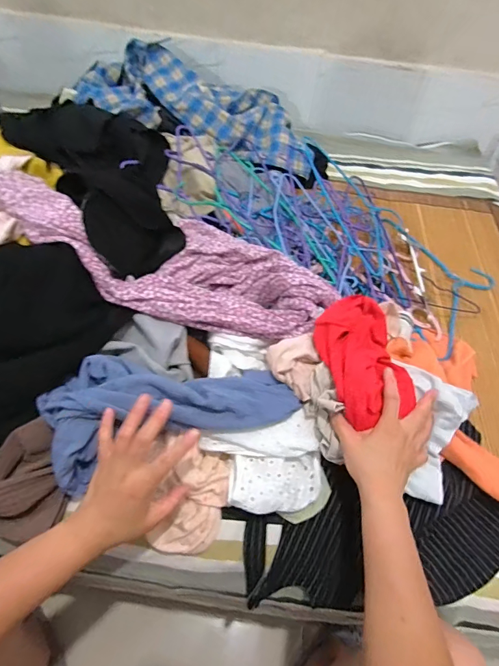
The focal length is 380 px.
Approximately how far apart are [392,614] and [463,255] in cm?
82.2

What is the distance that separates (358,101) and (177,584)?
4.470 ft

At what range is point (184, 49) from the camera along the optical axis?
112.6 cm

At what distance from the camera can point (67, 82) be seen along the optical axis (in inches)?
48.96

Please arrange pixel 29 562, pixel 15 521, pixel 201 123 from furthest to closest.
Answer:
pixel 201 123, pixel 15 521, pixel 29 562

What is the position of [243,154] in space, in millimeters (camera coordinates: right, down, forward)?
(-16, -459, 988)

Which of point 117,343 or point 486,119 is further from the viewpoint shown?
point 486,119

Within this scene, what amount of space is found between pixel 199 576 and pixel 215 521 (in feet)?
0.27

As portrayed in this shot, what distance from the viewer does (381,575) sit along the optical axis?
15.20 inches

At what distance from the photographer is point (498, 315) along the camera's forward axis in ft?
2.67

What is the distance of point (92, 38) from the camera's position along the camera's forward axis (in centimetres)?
116.0

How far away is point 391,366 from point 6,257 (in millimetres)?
538

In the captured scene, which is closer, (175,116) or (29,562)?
(29,562)

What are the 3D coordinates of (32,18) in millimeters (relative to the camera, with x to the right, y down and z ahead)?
(-645, -932, 1139)

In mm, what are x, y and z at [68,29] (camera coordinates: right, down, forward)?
(-541, -906, 1148)

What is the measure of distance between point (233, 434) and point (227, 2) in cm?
120.6

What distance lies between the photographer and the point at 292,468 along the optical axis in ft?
1.71

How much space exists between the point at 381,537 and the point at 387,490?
49 mm

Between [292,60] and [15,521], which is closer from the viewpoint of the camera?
[15,521]

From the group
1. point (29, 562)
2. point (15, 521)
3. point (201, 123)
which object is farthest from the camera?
point (201, 123)

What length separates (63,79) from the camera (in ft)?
4.05

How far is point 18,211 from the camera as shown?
1.769 feet

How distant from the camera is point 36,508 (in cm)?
50.1
